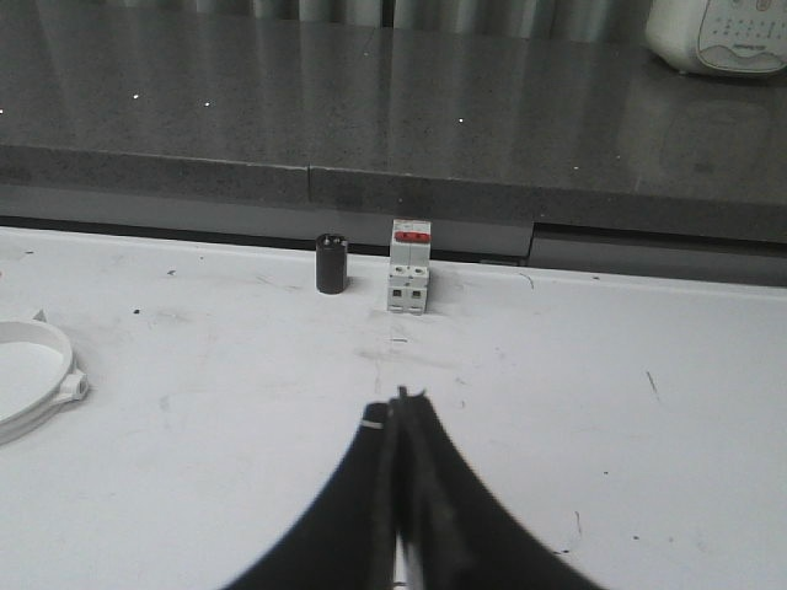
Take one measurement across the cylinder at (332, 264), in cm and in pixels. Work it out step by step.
Physical size ≈ 5.7 cm
Edges: (332, 234), (332, 293)
Size in the image = 293 - 234 = 59 px
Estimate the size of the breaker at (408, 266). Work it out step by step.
Physical size ≈ 8.3 cm
Edges: (406, 311), (412, 220)
Size in the image = sqrt((412 - 406)^2 + (311 - 220)^2) = 91 px
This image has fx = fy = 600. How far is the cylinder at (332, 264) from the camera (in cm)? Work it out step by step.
Distance = focal length * physical size / size in the image = 600 * 5.7 / 59 = 58.0 cm
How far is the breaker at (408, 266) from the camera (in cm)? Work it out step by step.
Distance = focal length * physical size / size in the image = 600 * 8.3 / 91 = 54.7 cm
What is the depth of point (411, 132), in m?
0.67
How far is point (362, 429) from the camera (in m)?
0.10
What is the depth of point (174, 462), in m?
0.41
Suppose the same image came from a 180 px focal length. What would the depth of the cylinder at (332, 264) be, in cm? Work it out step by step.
Distance = focal length * physical size / size in the image = 180 * 5.7 / 59 = 17.4 cm
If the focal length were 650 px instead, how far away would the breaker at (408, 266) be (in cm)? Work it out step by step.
Distance = focal length * physical size / size in the image = 650 * 8.3 / 91 = 59.3 cm
